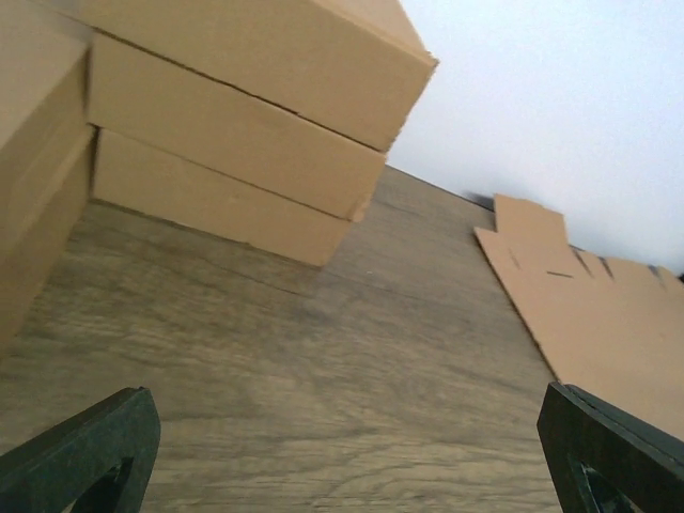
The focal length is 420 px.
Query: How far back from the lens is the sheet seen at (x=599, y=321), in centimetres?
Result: about 55.0 centimetres
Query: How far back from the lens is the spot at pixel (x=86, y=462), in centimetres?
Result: about 7.0 centimetres
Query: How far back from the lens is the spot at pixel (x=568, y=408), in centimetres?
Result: about 8.3 centimetres
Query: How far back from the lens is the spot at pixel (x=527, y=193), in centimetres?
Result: about 65.4 centimetres
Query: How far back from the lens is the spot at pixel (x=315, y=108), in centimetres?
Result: about 25.3 centimetres
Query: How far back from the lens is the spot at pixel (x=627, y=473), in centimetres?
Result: about 6.6 centimetres
